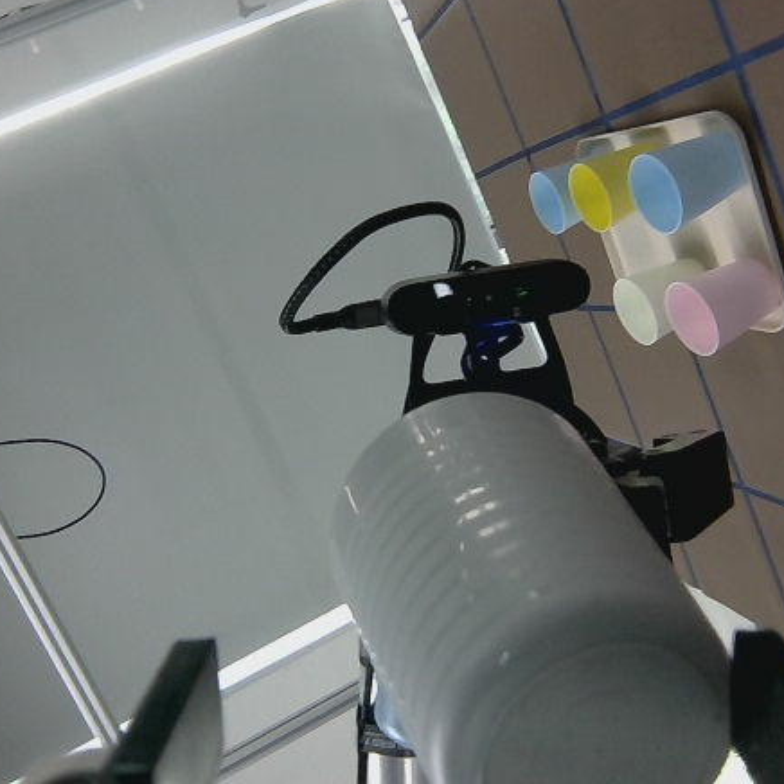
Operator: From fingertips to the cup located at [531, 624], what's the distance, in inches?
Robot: The fingertips are 0.8 in from the cup located at [531, 624].
